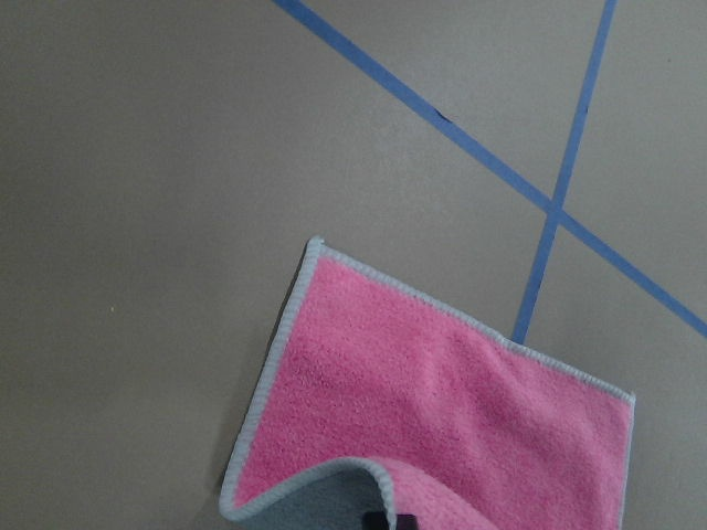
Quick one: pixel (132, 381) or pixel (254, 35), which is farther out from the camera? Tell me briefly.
Pixel (254, 35) is further away.
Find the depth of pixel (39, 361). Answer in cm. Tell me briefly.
The depth is 18.9 cm.
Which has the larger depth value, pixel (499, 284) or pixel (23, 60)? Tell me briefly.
Pixel (499, 284), I'd say.
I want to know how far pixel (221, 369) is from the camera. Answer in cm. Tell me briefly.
21.8 cm or so.
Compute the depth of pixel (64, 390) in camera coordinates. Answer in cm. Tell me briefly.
19.2 cm or so.
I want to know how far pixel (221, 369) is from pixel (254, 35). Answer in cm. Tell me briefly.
Close to 15.5 cm.
